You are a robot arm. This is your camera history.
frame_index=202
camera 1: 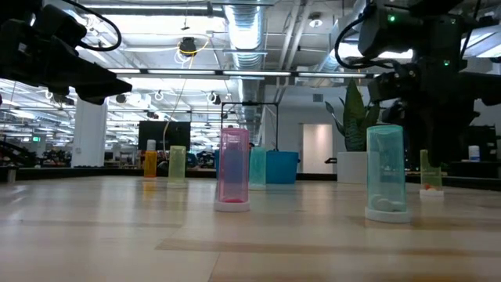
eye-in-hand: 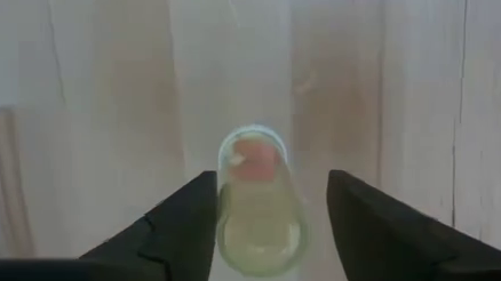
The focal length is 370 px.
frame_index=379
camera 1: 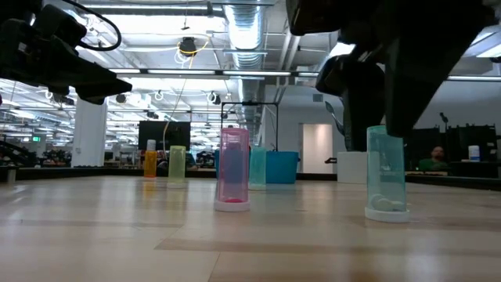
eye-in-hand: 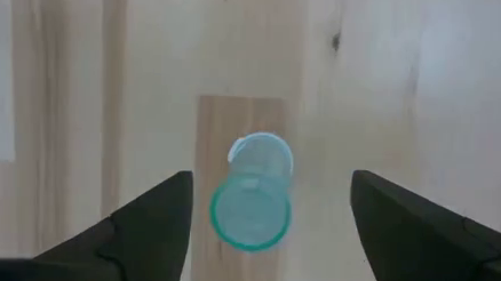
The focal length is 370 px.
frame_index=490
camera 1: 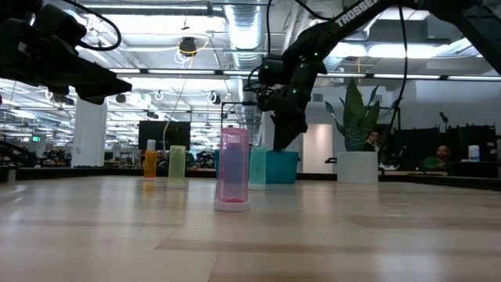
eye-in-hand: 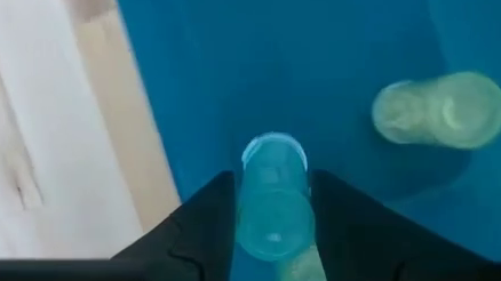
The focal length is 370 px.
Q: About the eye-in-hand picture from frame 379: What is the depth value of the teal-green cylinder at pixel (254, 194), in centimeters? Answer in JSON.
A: {"answer_cm": 10.2}
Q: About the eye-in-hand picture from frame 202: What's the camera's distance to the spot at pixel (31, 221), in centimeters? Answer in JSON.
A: {"answer_cm": 15.4}
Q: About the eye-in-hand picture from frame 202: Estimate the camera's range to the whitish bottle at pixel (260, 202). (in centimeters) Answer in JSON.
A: {"answer_cm": 12.4}
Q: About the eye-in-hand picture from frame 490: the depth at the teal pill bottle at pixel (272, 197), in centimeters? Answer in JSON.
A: {"answer_cm": 9.4}
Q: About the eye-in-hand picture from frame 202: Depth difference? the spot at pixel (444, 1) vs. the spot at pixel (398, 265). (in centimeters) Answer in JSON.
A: {"answer_cm": 6.4}
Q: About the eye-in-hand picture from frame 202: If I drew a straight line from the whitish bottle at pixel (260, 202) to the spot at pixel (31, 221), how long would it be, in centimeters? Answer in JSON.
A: {"answer_cm": 10.1}
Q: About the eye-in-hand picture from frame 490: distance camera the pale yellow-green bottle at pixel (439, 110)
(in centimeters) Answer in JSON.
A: {"answer_cm": 11.2}
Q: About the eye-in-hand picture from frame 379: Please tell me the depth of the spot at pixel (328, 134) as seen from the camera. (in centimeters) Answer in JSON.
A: {"answer_cm": 16.0}
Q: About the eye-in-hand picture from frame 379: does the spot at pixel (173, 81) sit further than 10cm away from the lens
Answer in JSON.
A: {"answer": true}
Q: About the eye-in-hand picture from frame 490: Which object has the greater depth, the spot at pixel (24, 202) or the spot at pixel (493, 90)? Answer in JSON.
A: {"answer": "spot at pixel (24, 202)"}
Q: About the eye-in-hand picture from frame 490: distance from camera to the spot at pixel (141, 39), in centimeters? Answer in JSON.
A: {"answer_cm": 17.5}
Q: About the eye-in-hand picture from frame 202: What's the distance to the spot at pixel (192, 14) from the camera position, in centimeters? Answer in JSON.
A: {"answer_cm": 13.4}
